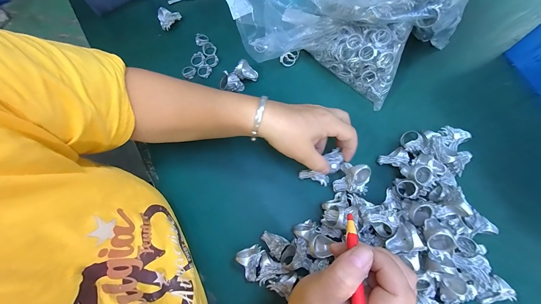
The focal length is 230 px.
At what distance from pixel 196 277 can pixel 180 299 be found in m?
0.036

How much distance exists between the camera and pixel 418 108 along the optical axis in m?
0.358

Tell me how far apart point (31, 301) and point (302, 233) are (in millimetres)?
227

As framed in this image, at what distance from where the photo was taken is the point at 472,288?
0.815 ft

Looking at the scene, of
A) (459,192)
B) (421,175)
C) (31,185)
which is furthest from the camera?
(421,175)

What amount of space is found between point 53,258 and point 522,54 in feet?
1.914

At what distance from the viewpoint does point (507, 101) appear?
0.349 m

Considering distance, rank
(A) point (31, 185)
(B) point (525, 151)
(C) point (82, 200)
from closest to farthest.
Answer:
(A) point (31, 185) → (C) point (82, 200) → (B) point (525, 151)

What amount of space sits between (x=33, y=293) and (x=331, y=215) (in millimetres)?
250

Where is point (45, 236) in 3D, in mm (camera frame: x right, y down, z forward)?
(-143, 53, 148)

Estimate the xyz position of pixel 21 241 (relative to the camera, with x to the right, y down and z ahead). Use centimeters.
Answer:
(-14.6, 5.3, 13.7)

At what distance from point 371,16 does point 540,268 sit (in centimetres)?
37.5

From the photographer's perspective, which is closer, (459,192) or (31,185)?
(31,185)

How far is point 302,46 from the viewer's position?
35.2cm

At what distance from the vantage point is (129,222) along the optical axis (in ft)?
0.668

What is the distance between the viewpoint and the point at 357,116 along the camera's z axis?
353mm

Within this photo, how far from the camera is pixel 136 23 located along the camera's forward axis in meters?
0.439

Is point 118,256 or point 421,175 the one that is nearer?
point 118,256

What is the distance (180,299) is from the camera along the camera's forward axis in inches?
8.74

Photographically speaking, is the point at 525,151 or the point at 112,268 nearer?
the point at 112,268

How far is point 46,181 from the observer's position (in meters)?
0.149

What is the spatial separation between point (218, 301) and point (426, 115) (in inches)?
15.34

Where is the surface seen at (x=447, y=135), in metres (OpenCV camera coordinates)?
(0.241, -0.022, 0.318)
